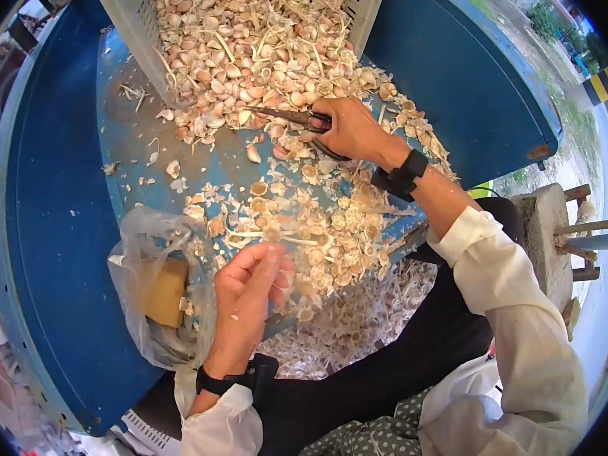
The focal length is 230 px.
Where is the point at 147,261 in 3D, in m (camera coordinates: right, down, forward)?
(-0.206, 0.045, 0.258)

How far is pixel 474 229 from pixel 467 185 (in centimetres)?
19.6

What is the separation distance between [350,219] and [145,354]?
13.44 inches

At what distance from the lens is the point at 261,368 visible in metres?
0.246

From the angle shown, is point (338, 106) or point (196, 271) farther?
point (196, 271)

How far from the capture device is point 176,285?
0.955 ft

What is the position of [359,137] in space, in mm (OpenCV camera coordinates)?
(68, -110, 264)

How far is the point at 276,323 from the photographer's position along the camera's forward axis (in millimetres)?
325

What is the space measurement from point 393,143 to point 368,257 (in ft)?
0.552

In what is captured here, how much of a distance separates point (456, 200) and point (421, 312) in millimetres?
227

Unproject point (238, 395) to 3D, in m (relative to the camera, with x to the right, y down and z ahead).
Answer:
(-0.070, 0.186, 0.201)

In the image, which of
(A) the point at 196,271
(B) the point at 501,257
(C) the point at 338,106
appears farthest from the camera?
(A) the point at 196,271

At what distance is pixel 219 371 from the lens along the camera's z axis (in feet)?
0.652

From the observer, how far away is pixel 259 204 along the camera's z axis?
1.117 feet

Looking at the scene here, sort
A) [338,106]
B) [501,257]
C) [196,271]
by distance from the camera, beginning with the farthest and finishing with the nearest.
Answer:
1. [196,271]
2. [338,106]
3. [501,257]

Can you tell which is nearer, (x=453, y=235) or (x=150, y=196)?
(x=453, y=235)

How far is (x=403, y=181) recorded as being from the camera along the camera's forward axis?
0.875ft

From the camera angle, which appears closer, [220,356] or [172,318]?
[220,356]

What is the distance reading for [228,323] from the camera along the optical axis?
0.679 ft

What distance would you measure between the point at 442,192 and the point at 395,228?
12.7 cm

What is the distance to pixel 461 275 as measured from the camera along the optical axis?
0.238m

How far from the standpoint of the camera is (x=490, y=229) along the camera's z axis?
205 millimetres

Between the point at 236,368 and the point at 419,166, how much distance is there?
0.305 meters
